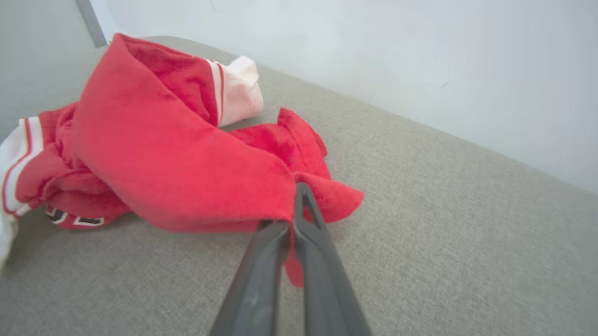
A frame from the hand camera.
farther target (the spot at (122, 215), the spot at (173, 14))	The spot at (173, 14).
distance from camera to the spot at (405, 148)	27 cm.
nearer the camera, the spot at (330, 62) or the spot at (467, 205)	The spot at (467, 205).
line length the spot at (405, 148) to the spot at (122, 215)	27 cm.
